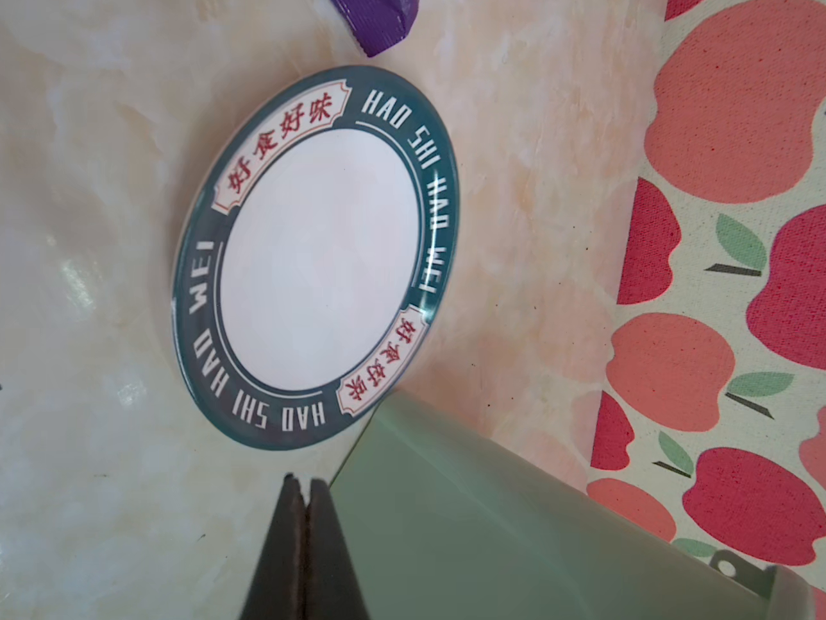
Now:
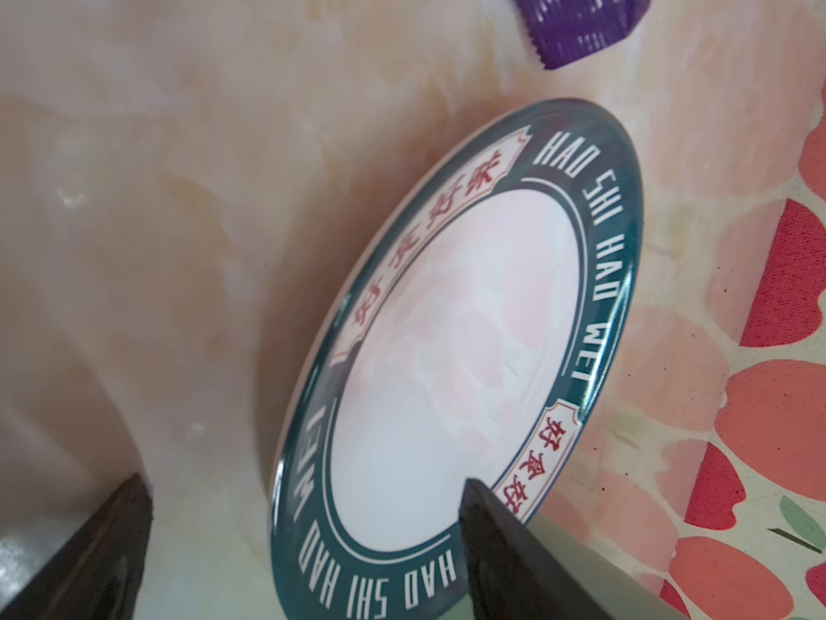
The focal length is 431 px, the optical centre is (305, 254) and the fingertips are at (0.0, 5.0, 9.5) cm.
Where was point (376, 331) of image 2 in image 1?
[255, 214]
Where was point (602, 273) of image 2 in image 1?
[434, 207]
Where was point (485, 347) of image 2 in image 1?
[344, 245]
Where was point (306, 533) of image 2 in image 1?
[201, 332]
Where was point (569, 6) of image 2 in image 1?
[371, 18]
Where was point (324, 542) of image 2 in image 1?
[215, 349]
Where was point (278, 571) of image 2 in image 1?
[179, 341]
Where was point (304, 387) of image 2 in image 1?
[193, 213]
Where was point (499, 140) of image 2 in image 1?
[325, 84]
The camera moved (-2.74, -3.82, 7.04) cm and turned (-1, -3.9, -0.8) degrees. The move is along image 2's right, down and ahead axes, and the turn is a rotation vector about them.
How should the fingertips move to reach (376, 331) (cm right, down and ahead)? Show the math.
In image 1: (255, 214)
Lens distortion: small
Corrected for the turn = (255, 214) rotated by (1, 3.9, 0.8) degrees = (285, 206)
Shift in y = 206 - 331 = -125 px
Pixels from centre = 206 - 254 = -48 px
Depth = (focal length * move down - pixels from centre * move ahead) / shift = (431 * (-3.82) - (-48) * 7.04) / (-125) = (-1646.42 - (-337.92)) / (-125) = -1308.5 / (-125) = 10.5 cm
Right of the camera = (x - centre x) * depth / focal length = (376 - 305) * 10.5 / 431 = 1.7 cm
Down from the camera = (y - centre y) * depth / focal length = (331 - 254) * 10.5 / 431 = 1.9 cm
Offset = (right, down, depth) - fingertips = (1.7, 1.9, 10.5) - (0.0, 5.0, 9.5) = (1.7, -3.1, 1.0) cm
Between the fingers? no
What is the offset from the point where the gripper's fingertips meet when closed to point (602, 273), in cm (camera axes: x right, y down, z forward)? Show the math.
In image 1: (434, 207)
Lens distortion: small
Corrected for the turn = (434, 207) rotated by (1, 3.9, 0.8) degrees = (468, 200)
Shift in x = 468 - 602 = -134 px
Pixels from centre = 468 - 305 = 163 px
Depth = (focal length * move right - pixels from centre * move ahead) / shift = (431 * (-2.74) - 163 * 7.04) / (-134) = (-1180.94 - 1147.52) / (-134) = -2328.46 / (-134) = 17.4 cm
Right of the camera = (x - centre x) * depth / focal length = (602 - 305) * 17.4 / 431 = 12.0 cm
Down from the camera = (y - centre y) * depth / focal length = (273 - 254) * 17.4 / 431 = 0.8 cm
Offset = (right, down, depth) - fingertips = (12.0, 0.8, 17.4) - (0.0, 5.0, 9.5) = (12.0, -4.2, 7.9) cm
Between the fingers? no
